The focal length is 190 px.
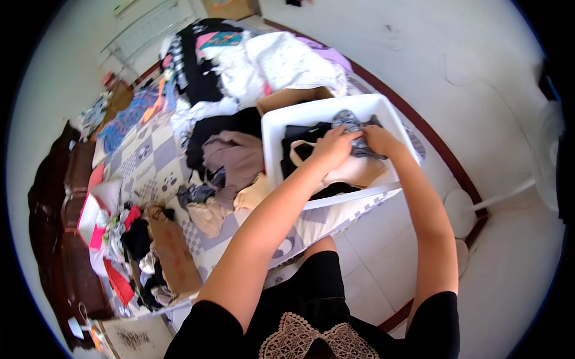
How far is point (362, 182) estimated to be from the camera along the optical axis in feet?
1.42

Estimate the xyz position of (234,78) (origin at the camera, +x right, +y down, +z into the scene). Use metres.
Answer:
(-0.281, -0.520, 0.839)

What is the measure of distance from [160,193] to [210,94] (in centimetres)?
59.9

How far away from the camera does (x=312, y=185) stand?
1.182ft

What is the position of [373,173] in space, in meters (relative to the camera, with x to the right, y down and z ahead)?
(0.222, -0.010, 0.447)

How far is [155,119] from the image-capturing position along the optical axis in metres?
0.96

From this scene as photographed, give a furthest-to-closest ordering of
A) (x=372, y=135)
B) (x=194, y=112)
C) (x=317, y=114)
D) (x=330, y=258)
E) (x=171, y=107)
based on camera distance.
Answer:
(x=171, y=107) > (x=194, y=112) > (x=330, y=258) > (x=317, y=114) > (x=372, y=135)

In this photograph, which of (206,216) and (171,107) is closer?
(206,216)

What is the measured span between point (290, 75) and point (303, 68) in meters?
0.06

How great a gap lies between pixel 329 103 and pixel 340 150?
188 millimetres

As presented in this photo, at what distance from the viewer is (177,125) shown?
911mm

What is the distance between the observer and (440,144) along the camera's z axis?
1.02m

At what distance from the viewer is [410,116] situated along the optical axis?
3.838 feet

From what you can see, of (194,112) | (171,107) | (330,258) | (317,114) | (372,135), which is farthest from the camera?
(171,107)

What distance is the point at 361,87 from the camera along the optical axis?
87.7cm

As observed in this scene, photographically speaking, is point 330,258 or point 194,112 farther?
point 194,112

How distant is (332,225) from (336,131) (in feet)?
1.11

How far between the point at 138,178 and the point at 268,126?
977mm

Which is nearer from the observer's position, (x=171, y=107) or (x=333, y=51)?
(x=333, y=51)

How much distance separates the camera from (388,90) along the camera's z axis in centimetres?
126.1

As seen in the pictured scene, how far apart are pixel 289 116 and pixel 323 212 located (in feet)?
1.13

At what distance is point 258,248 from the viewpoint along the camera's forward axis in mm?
264

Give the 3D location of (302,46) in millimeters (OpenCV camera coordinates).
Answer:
(61, -563, 648)
